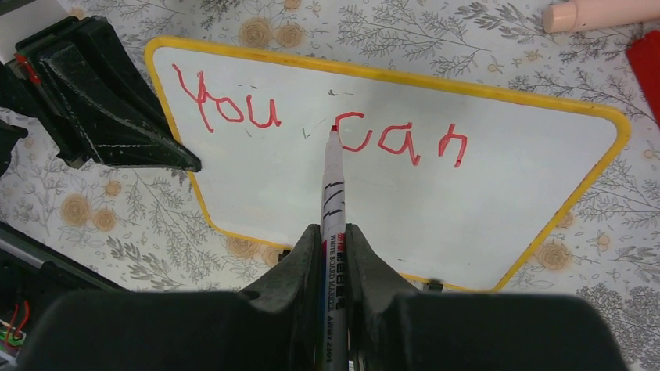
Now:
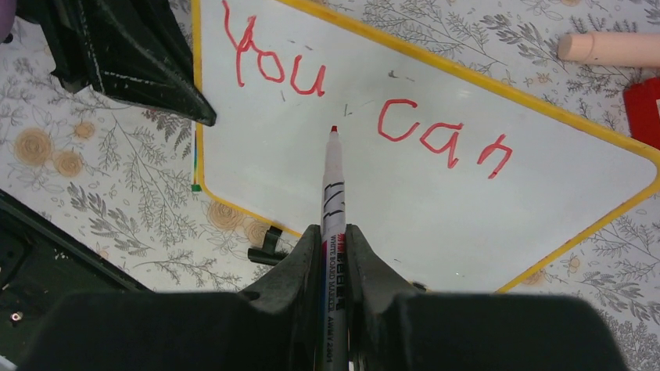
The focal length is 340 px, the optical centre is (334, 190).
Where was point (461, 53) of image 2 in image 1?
[442, 49]
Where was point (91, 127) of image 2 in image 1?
[118, 184]
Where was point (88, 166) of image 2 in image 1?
[120, 219]
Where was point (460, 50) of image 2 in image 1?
[439, 46]
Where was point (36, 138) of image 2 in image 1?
[76, 202]
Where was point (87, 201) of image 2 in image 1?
[124, 250]
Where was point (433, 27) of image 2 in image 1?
[409, 29]
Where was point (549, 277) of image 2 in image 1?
[577, 259]
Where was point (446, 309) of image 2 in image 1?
on the gripper
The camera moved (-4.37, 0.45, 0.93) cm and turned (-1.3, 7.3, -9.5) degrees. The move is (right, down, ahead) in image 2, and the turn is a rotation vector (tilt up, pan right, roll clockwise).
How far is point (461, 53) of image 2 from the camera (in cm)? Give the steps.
Match in image 1: (442, 49)
Lens distortion: small
Corrected for the turn = (442, 49) rotated by (1.3, -7.3, 9.5) degrees = (418, 61)
Parallax in x = 418 - 461 = -43 px
Pixels from centre = 418 - 334 = 84 px
Depth = (focal length · move right - pixels from centre · move ahead) / parallax = (340 · (-4.37) - 84 · 0.93) / (-43) = (-1485.8 - 78.12) / (-43) = -1563.92 / (-43) = 36.4 cm
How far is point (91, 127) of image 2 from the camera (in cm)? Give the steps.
Match in image 1: (118, 184)
Lens distortion: small
Corrected for the turn = (118, 184) rotated by (1.3, -7.3, 9.5) degrees = (56, 132)
Parallax in x = 56 - 91 = -35 px
Pixels from centre = 56 - 334 = -278 px
Depth = (focal length · move right - pixels from centre · move ahead) / parallax = (340 · (-4.37) - (-278) · 0.93) / (-35) = (-1485.8 - (-258.54)) / (-35) = -1227.26 / (-35) = 35.1 cm
